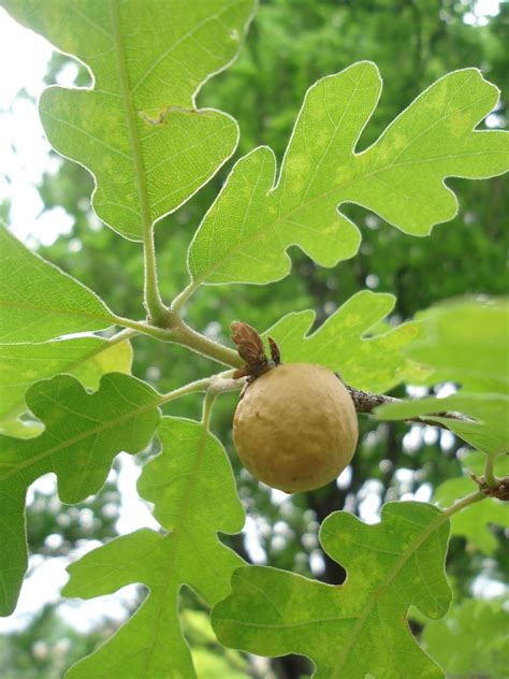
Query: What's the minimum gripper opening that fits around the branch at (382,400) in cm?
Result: 0.4 cm
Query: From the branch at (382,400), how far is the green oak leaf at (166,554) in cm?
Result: 5.7 cm
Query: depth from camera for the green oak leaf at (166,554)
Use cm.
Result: 23.4 cm
